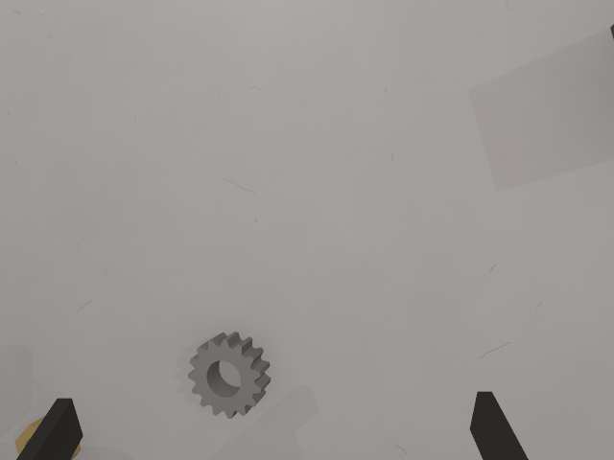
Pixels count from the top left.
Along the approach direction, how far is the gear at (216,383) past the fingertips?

Looks like 2.3 inches.

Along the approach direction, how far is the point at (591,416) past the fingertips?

Looks like 0.9 inches.

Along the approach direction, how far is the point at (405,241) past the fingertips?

Looks like 2.5 inches.

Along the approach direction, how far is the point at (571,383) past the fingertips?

Looks like 1.2 inches.

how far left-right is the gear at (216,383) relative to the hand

Just about 1.2 inches left.

